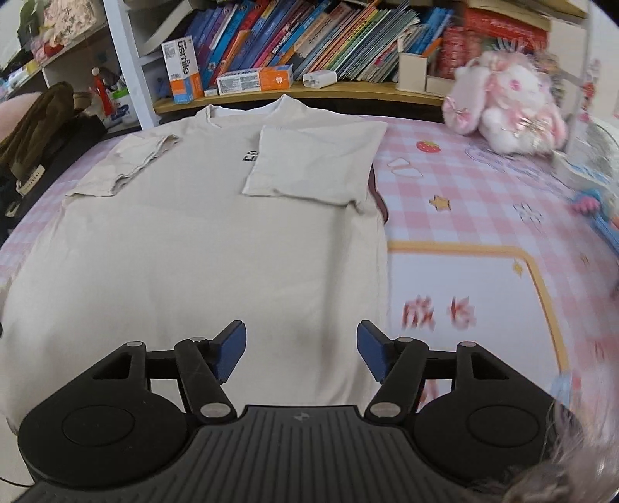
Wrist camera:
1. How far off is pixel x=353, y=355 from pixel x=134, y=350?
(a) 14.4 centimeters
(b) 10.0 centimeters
a
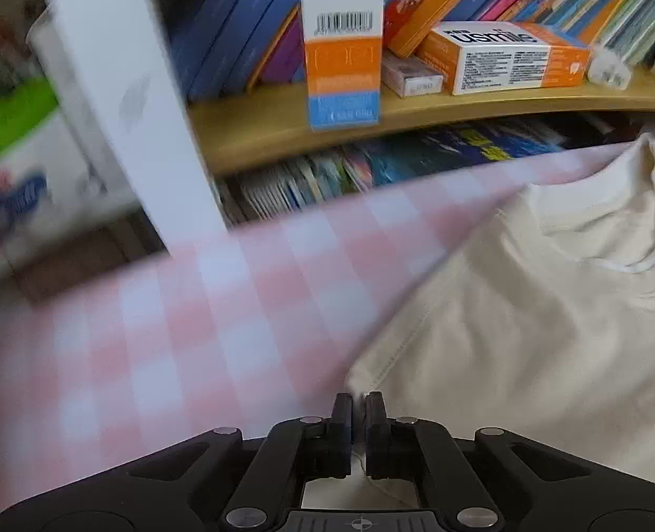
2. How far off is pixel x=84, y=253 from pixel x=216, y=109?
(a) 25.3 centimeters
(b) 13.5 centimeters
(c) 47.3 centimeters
b
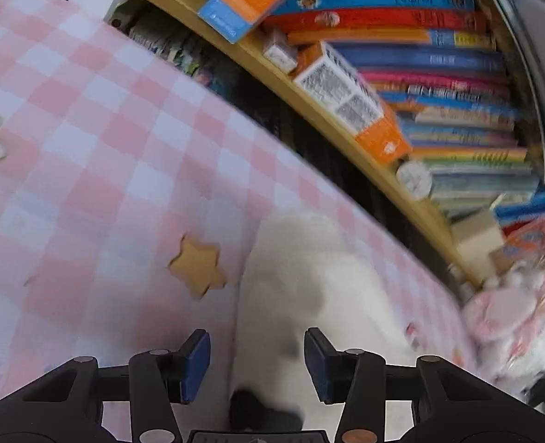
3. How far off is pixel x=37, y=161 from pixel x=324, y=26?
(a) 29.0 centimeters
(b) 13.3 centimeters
a
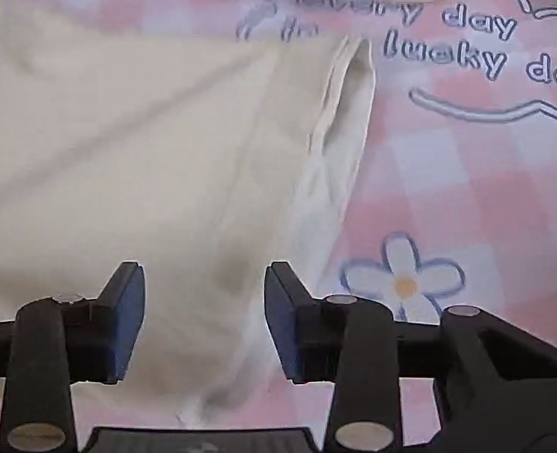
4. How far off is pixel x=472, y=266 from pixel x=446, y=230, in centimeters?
1.5 centimeters
